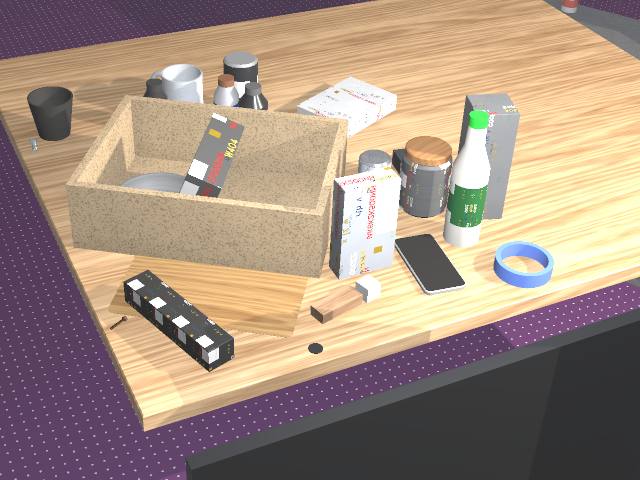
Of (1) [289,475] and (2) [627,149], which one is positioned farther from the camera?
(2) [627,149]

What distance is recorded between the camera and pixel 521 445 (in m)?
1.34

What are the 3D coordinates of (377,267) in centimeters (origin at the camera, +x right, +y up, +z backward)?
(9.1, -4.4, -158.4)

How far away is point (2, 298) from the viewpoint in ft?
8.91

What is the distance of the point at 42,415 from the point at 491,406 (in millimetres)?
1439

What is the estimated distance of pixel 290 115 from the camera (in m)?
1.74

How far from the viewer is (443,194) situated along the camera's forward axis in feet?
5.55

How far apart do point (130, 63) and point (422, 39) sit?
66.6cm

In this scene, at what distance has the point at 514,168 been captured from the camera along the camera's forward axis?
6.087ft

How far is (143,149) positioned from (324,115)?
1.161 feet

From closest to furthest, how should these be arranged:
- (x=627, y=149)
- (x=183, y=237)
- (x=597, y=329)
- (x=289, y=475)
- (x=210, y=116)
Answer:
(x=289, y=475) < (x=597, y=329) < (x=183, y=237) < (x=210, y=116) < (x=627, y=149)

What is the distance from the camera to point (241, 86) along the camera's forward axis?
6.255 ft

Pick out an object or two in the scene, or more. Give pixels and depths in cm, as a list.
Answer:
- cube (368, 288): 150.6 cm
- box (179, 320): 141.1 cm

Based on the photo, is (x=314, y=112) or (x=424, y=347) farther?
(x=424, y=347)

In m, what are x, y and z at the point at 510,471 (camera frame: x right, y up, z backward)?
(0.259, -0.315, -1.360)

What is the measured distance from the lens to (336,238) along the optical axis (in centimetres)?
153.5

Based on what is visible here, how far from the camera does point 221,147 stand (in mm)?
1601

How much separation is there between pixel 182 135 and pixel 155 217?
11.39 inches
